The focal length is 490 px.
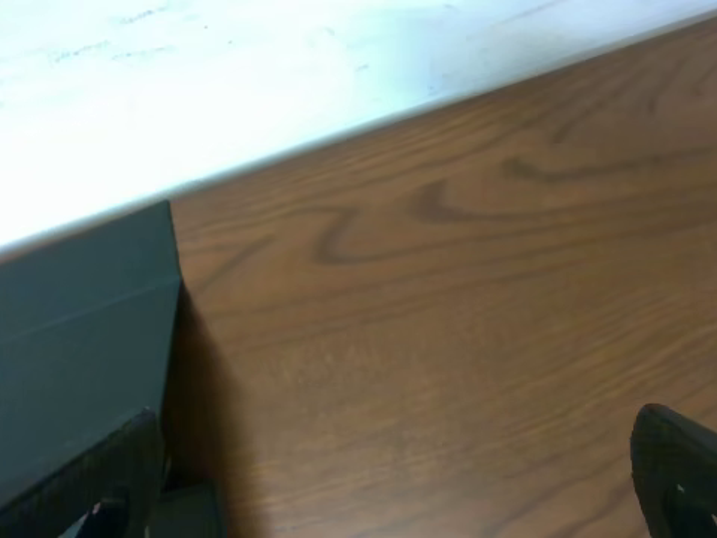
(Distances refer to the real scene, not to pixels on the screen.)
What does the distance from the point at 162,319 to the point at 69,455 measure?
339 millimetres

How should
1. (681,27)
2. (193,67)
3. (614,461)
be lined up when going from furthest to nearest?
1. (681,27)
2. (193,67)
3. (614,461)

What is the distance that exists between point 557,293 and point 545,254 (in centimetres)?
3.1

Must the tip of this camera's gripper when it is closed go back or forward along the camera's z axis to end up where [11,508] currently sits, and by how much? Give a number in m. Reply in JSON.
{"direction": "back", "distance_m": 0.028}

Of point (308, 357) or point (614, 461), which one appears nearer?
point (614, 461)

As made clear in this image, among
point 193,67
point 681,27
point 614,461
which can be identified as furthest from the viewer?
point 681,27

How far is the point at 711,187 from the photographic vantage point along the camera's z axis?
338 mm

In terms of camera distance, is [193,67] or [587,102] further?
[587,102]

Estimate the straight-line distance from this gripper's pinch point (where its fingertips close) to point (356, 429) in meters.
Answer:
0.277

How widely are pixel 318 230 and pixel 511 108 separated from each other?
0.620 feet

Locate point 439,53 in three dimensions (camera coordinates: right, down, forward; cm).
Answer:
(6.4, -17.0, 37.5)

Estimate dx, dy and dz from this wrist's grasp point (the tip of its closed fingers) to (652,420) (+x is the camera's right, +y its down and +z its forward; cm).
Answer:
(4.6, -0.7, -1.3)

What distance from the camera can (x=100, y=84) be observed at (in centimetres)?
34.5

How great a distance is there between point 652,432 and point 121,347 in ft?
1.288

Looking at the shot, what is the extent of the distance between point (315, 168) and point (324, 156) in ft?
0.043

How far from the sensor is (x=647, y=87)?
368mm

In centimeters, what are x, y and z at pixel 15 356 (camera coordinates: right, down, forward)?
(-29.2, 7.5, 43.1)

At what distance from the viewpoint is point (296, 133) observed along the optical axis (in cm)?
42.3

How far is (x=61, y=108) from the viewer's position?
35.8cm

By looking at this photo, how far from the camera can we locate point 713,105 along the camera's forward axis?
0.352 metres

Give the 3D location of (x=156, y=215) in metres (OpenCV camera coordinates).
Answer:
(-0.181, -0.048, 0.448)

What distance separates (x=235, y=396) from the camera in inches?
15.29

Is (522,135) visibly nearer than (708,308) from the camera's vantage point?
No

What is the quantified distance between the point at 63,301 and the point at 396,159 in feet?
1.051

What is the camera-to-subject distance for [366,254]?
1.283 ft

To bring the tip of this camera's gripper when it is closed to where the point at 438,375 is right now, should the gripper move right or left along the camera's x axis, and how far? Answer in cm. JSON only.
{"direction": "right", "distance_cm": 5.3}

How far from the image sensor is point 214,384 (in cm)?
39.5
